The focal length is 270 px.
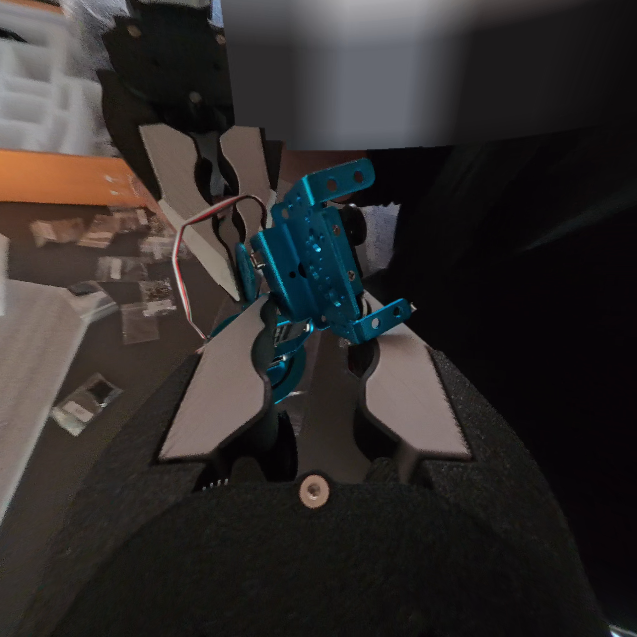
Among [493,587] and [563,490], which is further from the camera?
[563,490]

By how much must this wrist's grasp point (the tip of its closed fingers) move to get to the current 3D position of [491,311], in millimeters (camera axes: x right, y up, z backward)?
(148, -8, -76)

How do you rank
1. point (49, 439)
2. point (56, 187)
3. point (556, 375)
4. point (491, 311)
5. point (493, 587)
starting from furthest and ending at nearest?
point (56, 187), point (49, 439), point (491, 311), point (556, 375), point (493, 587)

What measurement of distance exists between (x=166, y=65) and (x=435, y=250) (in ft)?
0.820

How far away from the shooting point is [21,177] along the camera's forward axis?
0.353 metres

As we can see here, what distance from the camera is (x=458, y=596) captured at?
40 millimetres

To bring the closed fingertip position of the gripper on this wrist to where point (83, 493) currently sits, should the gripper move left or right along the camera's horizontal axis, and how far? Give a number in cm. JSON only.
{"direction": "left", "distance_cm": 4.8}

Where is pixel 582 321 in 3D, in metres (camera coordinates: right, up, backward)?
(0.177, -0.002, -0.179)

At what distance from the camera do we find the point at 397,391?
0.078 metres

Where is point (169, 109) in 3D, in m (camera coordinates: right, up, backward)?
(-0.080, 0.112, -0.144)

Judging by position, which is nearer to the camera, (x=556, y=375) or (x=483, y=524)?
(x=483, y=524)

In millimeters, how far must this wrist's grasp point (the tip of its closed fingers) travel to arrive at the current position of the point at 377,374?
78

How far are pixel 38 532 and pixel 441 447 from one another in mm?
415

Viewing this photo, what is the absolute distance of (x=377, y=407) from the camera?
0.073m

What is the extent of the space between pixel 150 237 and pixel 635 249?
522 mm

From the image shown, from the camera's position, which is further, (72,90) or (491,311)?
(72,90)

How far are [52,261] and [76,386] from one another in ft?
0.593

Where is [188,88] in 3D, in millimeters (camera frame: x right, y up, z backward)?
(-70, 123, -144)

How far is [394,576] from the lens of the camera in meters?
0.041

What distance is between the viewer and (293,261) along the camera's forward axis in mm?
111

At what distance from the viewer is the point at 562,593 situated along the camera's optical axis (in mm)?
43

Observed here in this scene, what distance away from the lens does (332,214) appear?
0.091 m

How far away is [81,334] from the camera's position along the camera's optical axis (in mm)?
342

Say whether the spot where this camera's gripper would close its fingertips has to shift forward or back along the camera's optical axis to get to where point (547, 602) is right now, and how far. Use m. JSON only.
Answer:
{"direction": "back", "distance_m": 0.113}

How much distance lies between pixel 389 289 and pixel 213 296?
264 mm

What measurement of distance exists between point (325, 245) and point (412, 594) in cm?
8.4

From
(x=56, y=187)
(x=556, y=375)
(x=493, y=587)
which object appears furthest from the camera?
(x=56, y=187)
